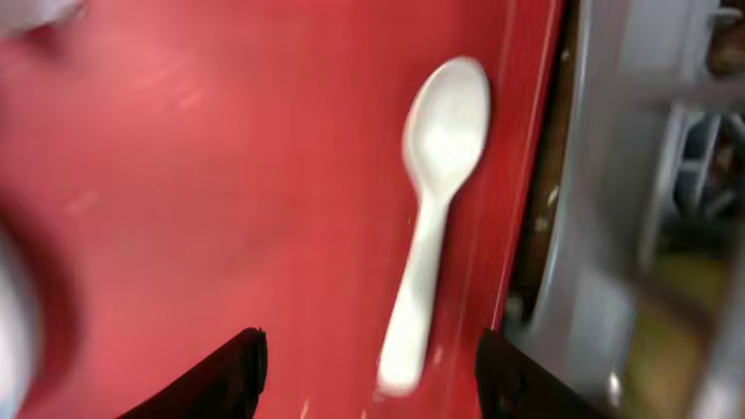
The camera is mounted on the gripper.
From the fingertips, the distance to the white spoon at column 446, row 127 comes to 9.9 cm.
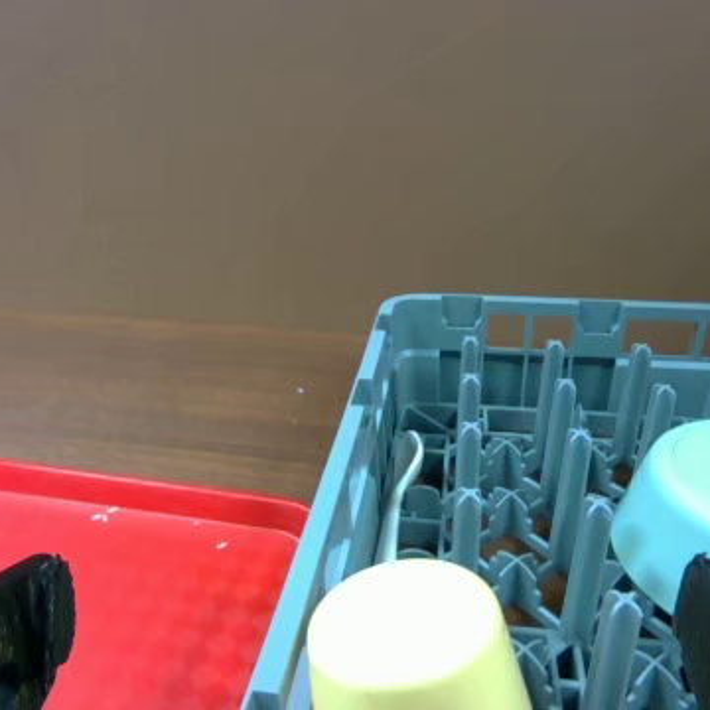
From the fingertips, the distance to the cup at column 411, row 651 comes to 8.6 cm.
